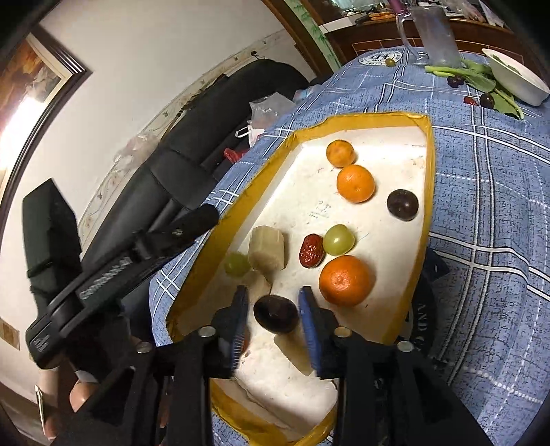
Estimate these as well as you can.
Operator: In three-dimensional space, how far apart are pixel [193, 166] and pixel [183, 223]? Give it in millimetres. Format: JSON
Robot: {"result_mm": 882}
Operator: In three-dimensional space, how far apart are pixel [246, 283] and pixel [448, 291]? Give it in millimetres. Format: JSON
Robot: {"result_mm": 165}
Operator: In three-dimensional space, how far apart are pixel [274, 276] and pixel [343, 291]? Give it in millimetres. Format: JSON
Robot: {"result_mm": 80}
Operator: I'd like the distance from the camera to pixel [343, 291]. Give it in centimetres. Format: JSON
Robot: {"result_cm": 12.6}
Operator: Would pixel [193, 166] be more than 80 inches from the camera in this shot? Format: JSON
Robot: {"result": false}
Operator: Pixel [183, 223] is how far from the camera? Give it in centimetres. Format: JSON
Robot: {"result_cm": 12.6}
